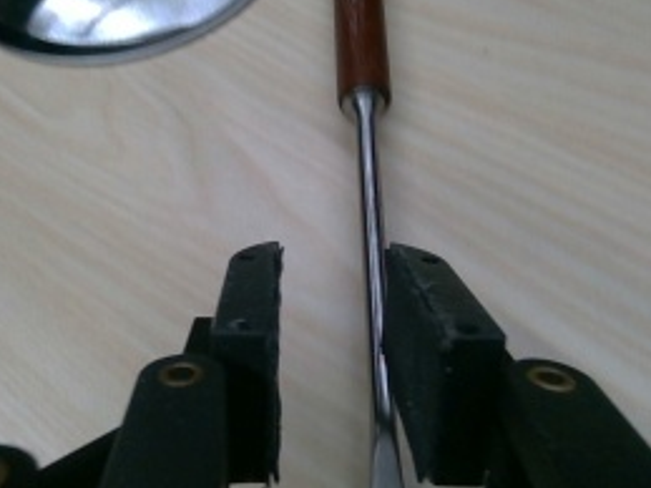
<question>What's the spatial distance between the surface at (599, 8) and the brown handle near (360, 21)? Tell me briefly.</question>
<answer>Around 0.09 metres, point to point.</answer>
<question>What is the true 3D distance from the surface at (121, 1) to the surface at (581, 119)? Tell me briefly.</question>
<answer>approx 0.18 metres</answer>
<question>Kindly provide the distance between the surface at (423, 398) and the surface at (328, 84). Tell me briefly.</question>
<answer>0.14 metres or so.</answer>
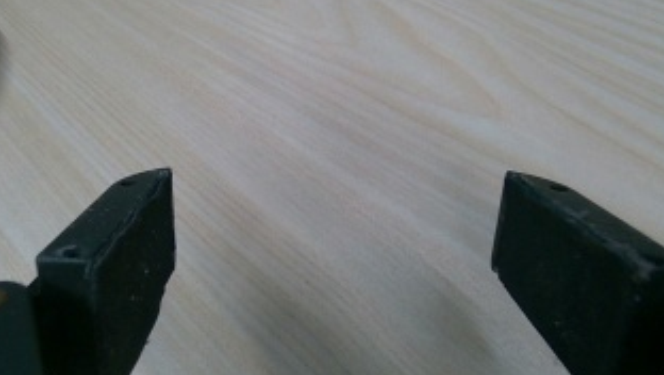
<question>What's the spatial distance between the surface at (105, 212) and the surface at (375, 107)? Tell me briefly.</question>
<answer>Around 0.10 metres, point to point.</answer>
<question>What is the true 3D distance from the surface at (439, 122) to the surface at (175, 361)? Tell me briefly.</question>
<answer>approx 0.10 metres</answer>
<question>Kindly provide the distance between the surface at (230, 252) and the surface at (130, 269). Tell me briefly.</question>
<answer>0.06 metres or so.</answer>
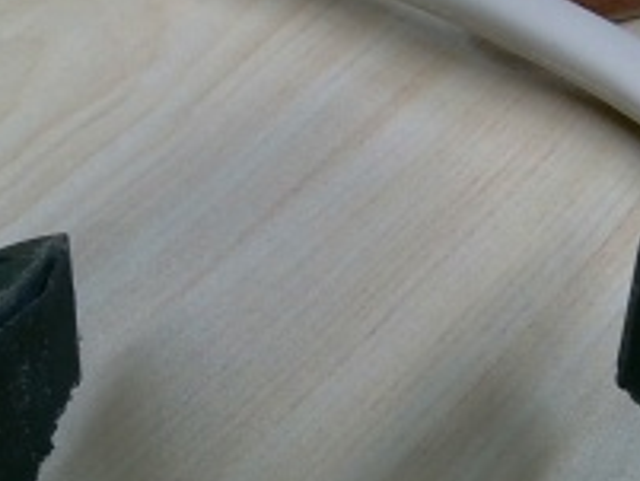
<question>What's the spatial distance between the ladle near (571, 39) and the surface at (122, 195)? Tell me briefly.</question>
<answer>Around 0.09 metres, point to point.</answer>
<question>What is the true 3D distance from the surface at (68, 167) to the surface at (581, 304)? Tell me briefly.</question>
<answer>approx 0.10 metres</answer>
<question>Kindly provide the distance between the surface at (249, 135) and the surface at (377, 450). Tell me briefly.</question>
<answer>0.06 metres or so.</answer>
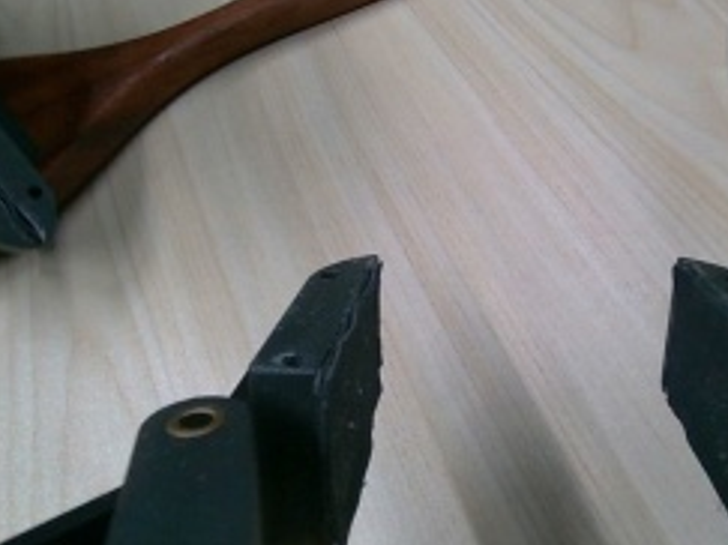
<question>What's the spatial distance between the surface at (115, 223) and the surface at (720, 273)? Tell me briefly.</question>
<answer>Around 0.15 metres, point to point.</answer>
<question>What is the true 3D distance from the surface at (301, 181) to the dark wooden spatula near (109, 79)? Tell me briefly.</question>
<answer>approx 0.07 metres</answer>
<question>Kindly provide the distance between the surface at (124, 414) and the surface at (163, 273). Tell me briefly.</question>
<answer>0.04 metres or so.</answer>
